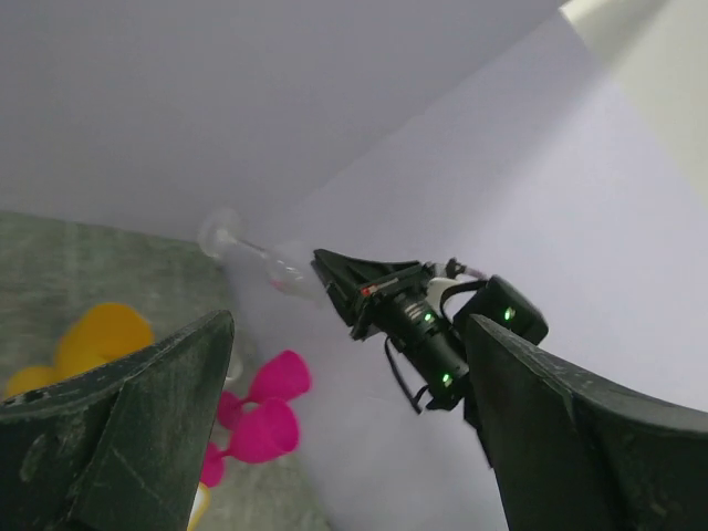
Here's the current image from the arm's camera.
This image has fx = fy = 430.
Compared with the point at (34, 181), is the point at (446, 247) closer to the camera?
no

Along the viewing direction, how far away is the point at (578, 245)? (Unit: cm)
around 74.0 cm

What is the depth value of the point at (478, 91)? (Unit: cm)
around 82.8 cm

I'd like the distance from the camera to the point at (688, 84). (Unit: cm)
around 71.4 cm

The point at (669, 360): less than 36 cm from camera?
no

